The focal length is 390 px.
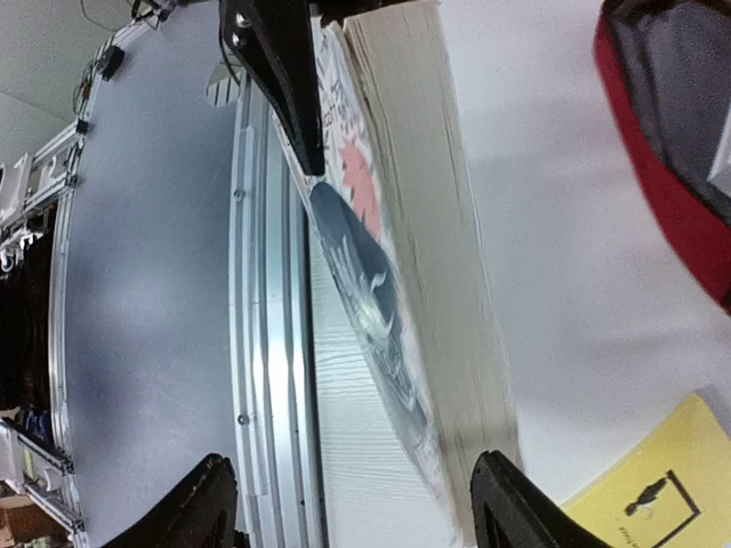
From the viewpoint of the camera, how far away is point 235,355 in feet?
1.279

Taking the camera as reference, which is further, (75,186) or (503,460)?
(75,186)

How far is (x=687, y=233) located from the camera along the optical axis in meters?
0.211

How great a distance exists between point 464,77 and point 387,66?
1.048ft

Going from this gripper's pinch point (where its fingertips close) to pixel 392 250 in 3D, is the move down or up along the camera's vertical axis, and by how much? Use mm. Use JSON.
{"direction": "up", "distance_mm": 57}

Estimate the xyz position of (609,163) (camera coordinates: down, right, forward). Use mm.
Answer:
(-96, 219, 285)

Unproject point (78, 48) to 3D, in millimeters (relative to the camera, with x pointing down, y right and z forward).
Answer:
(-859, -1058, 1058)

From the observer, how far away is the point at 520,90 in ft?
1.064

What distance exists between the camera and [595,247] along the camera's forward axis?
0.929 feet

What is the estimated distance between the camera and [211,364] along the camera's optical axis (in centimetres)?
40.4

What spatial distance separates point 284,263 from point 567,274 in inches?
10.27

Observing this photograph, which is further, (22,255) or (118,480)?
(22,255)

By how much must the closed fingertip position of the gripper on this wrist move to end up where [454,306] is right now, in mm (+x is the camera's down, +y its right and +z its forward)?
(-43, 22, 2)

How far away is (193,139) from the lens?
1.538 ft

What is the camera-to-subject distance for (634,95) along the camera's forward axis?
23.0 cm

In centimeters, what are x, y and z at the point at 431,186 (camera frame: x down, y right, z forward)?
(-2.1, 1.7, 8.9)

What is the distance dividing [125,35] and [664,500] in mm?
1087

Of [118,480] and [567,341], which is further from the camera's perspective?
[118,480]

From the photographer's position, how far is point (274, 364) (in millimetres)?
373

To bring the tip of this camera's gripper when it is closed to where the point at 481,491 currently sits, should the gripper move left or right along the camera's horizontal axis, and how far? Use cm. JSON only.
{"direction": "right", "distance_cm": 3.0}

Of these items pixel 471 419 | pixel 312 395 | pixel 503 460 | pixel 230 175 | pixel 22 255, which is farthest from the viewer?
pixel 22 255

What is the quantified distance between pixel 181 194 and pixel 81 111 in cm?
47.4

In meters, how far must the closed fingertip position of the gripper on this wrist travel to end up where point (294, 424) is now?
0.287

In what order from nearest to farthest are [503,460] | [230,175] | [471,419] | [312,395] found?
[503,460], [471,419], [312,395], [230,175]

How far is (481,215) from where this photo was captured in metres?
0.326

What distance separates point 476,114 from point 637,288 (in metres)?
0.212

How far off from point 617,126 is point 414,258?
31.8 centimetres
